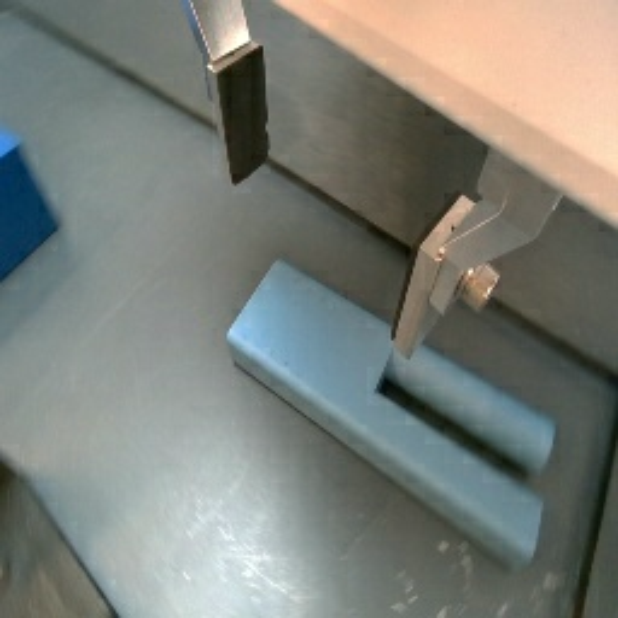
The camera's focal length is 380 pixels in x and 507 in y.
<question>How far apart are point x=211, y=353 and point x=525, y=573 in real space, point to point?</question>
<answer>Straight line: 16.7 centimetres.</answer>
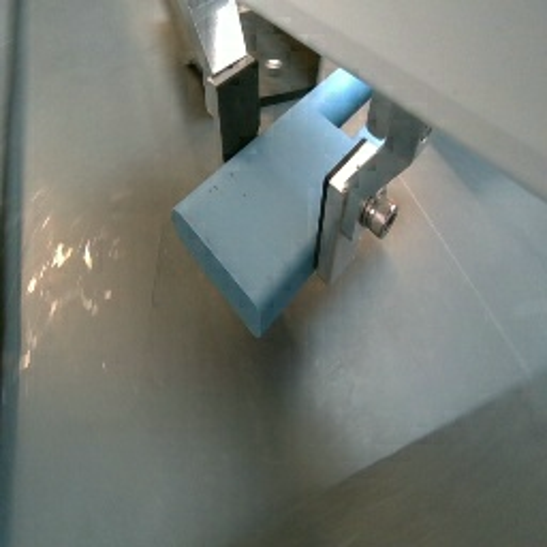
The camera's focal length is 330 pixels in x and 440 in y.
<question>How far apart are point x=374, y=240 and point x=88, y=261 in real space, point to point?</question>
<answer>Straight line: 16.9 centimetres.</answer>
